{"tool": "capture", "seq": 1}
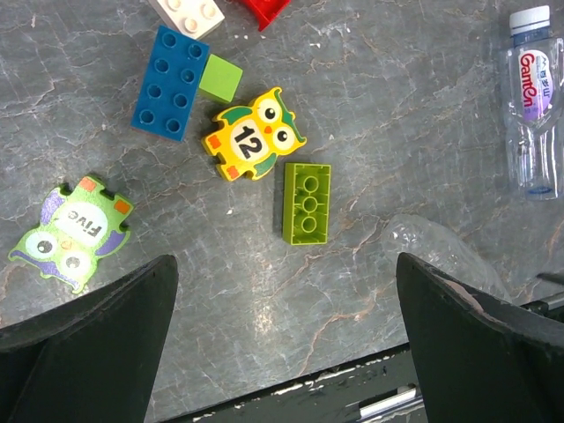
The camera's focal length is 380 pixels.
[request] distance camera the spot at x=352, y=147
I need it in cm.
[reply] roughly 33.3 cm
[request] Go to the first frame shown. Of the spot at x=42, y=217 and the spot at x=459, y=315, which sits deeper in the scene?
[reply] the spot at x=42, y=217
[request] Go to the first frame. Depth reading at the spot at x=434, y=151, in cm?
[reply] roughly 36.6 cm
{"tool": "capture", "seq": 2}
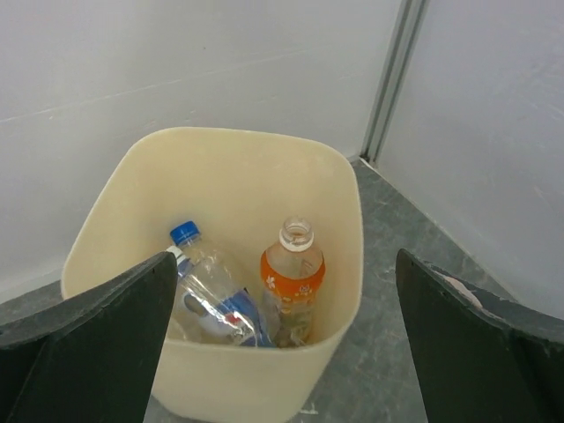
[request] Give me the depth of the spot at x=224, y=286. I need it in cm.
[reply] roughly 39.4 cm
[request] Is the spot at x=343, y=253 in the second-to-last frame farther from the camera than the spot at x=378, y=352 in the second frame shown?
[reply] no
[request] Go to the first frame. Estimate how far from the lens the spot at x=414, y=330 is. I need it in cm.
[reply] roughly 12.5 cm
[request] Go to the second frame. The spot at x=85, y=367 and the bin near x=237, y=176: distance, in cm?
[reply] roughly 32.1 cm
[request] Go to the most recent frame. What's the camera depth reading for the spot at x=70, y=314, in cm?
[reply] roughly 8.8 cm
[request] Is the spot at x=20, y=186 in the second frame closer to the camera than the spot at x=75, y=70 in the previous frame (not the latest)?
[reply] no
